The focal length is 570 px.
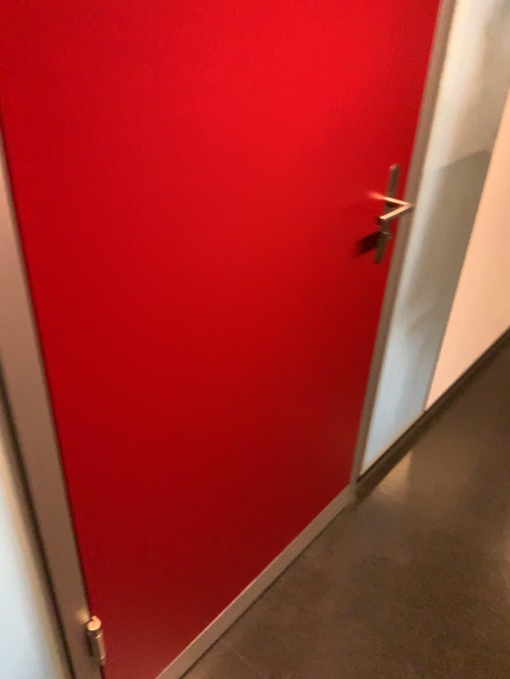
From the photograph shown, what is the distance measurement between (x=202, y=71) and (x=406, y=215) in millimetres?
805

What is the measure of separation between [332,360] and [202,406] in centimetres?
47

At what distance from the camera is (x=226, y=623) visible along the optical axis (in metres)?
1.49

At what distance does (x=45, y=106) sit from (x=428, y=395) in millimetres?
1971

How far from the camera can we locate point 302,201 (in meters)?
1.03

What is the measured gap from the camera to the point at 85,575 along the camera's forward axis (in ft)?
3.16

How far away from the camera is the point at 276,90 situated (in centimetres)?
86

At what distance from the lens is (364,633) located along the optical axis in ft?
4.98

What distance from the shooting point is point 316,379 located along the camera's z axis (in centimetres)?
137

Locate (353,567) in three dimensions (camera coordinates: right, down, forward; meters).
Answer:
(0.29, 0.70, 1.68)

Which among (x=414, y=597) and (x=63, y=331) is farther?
(x=414, y=597)

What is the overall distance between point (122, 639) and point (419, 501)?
113cm

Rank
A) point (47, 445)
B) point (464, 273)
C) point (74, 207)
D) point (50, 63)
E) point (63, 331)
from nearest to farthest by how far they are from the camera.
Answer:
point (50, 63)
point (74, 207)
point (63, 331)
point (47, 445)
point (464, 273)

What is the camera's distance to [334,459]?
1.68 meters

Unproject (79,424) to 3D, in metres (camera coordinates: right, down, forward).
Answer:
(-0.25, 0.13, 0.81)

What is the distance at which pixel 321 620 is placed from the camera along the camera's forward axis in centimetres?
154

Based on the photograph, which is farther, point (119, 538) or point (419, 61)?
point (419, 61)

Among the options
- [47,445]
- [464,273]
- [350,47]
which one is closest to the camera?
[47,445]

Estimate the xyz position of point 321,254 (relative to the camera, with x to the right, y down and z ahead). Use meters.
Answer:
(0.14, -0.16, 1.16)

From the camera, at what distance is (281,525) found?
1.56 metres

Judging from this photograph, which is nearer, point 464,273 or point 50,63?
point 50,63

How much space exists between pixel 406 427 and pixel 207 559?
1141 millimetres

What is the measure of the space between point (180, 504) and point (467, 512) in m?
1.17
